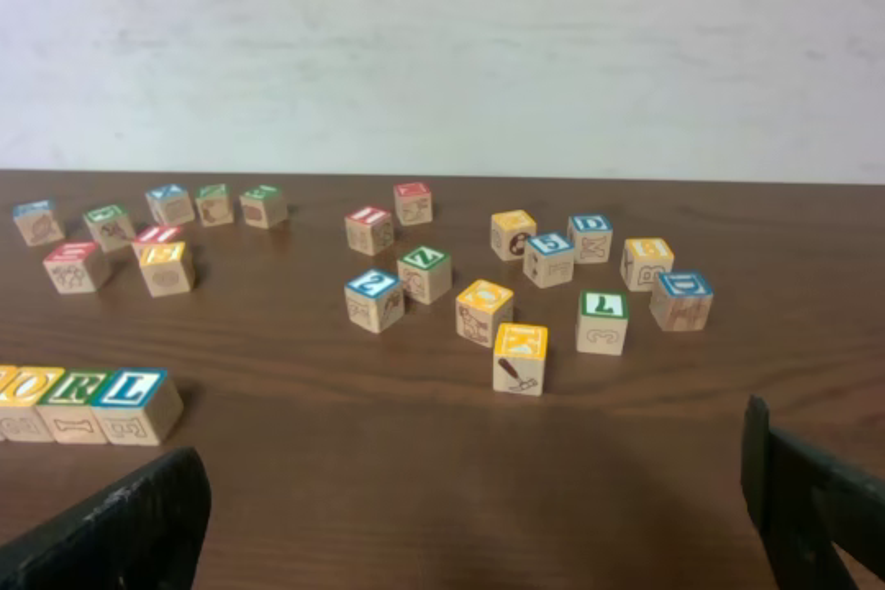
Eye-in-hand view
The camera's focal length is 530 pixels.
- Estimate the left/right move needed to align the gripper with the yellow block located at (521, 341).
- Best guess: 3.3 centimeters to the right.
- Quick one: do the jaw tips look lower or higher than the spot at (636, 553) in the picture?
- The jaw tips are higher in the picture.
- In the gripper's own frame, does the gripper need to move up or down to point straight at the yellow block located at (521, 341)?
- Move the gripper down.
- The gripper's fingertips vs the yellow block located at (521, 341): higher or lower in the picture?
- In the picture, the gripper's fingertips appear lower than the yellow block located at (521, 341).
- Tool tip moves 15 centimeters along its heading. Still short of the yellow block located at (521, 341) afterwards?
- Yep.
